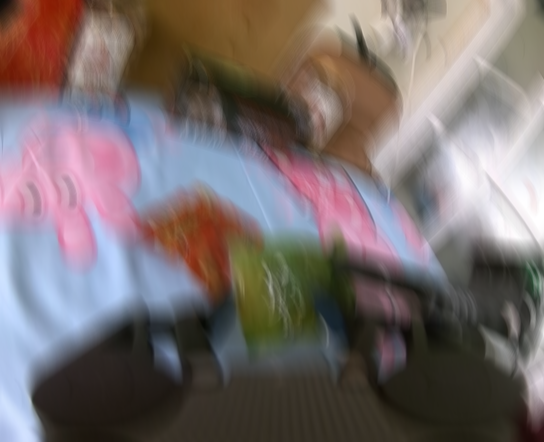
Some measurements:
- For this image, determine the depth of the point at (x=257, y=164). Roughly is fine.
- about 12 inches
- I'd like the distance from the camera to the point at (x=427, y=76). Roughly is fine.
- about 22 inches
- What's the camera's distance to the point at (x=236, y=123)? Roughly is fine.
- about 12 inches
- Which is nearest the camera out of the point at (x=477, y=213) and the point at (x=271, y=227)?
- the point at (x=271, y=227)
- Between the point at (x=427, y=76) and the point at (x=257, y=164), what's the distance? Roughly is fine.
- about 26 inches
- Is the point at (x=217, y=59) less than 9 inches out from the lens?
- nope
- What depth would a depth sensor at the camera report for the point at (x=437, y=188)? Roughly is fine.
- about 24 inches
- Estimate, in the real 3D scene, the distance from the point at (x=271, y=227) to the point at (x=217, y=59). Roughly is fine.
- about 14 inches
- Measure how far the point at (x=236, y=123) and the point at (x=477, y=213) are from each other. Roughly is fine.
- about 23 inches
